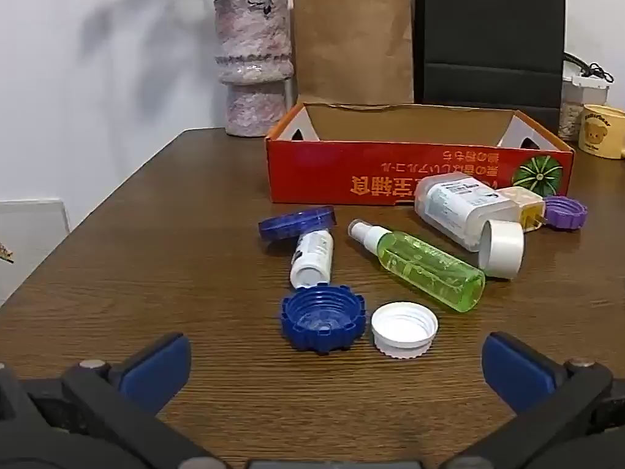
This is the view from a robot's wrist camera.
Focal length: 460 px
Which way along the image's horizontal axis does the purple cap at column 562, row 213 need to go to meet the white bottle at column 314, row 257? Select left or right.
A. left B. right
A
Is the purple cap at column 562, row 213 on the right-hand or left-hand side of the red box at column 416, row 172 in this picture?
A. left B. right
B
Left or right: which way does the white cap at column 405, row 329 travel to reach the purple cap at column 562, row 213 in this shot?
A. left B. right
B
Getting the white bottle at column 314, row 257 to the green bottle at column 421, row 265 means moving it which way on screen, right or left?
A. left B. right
B
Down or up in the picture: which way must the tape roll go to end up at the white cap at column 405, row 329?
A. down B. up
A
